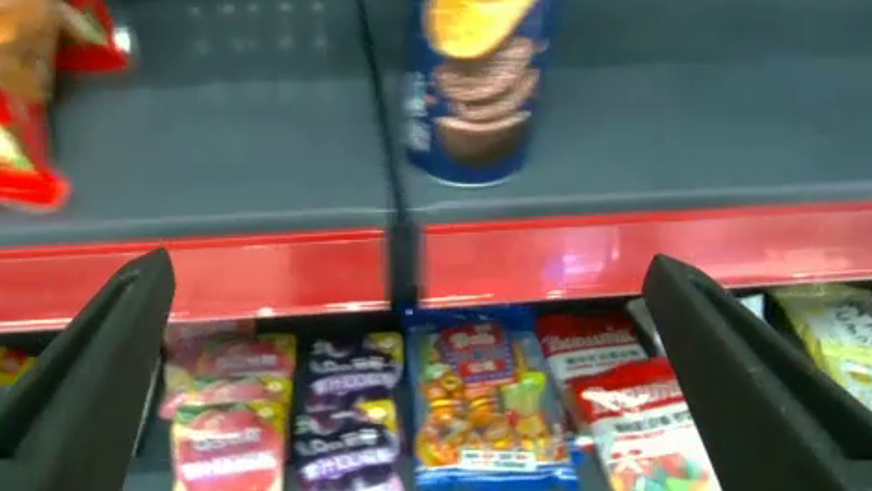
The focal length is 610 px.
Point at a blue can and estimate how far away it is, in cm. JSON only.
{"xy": [476, 67], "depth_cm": 25.6}
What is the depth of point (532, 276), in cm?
30.0
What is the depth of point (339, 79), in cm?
39.6
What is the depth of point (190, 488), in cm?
62.5
